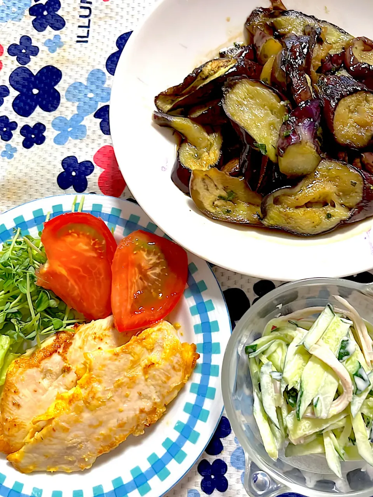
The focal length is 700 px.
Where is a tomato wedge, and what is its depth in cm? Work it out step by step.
Pixel: (78, 263)
Edges: (68, 213), (90, 318)
Span in pixels = sqrt((90 - 68)^2 + (318 - 213)^2) = 107 px
True span ≈ 6.6 cm
Depth = focal length * true span / span in pixels = 700 * 6.6 / 107 = 43.2 cm
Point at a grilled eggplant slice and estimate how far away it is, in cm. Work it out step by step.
Pixel: (204, 83)
Edges: (156, 106), (254, 62)
Span in pixels = sqrt((254 - 156)^2 + (106 - 62)^2) = 107 px
True span ≈ 6.3 cm
Depth = focal length * true span / span in pixels = 700 * 6.3 / 107 = 41.2 cm
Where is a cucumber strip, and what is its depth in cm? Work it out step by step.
Pixel: (321, 370)
Edges: (300, 418), (340, 317)
Span in pixels = sqrt((340 - 300)^2 + (418 - 317)^2) = 109 px
True span ≈ 5.8 cm
Depth = focal length * true span / span in pixels = 700 * 5.8 / 109 = 37.2 cm
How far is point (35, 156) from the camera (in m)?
0.461
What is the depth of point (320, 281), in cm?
39.2
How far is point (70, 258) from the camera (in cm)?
42.3
